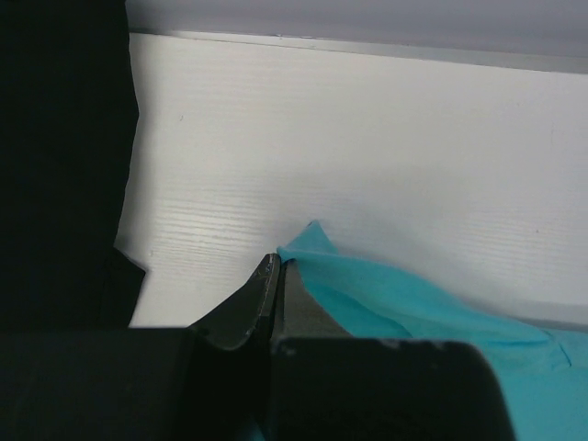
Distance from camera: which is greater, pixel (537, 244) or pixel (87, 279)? Pixel (537, 244)
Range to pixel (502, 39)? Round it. About 9 inches
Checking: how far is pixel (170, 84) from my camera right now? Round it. About 10 inches
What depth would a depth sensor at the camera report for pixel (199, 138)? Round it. About 10 inches
